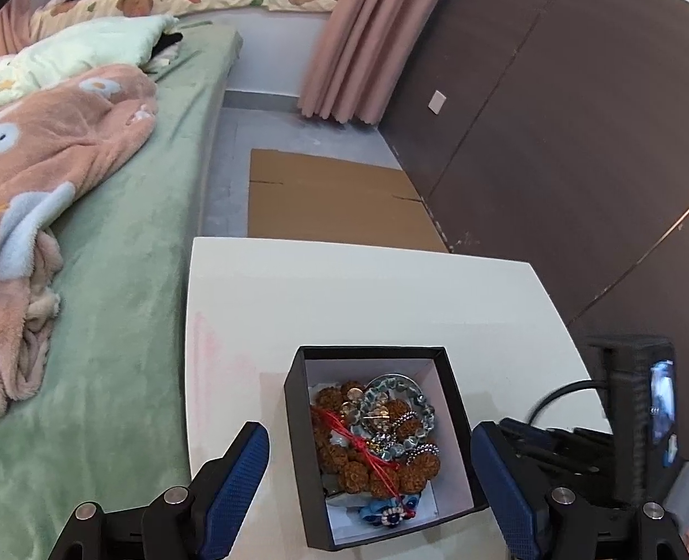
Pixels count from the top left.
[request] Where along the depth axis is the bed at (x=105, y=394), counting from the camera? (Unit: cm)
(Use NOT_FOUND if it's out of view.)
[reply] Approximately 18.4 cm
